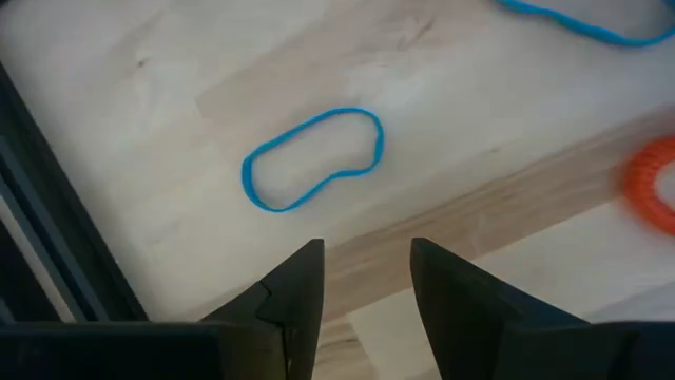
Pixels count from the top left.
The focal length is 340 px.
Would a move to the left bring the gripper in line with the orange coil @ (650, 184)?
No.
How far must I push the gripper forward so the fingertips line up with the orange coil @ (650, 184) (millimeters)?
36
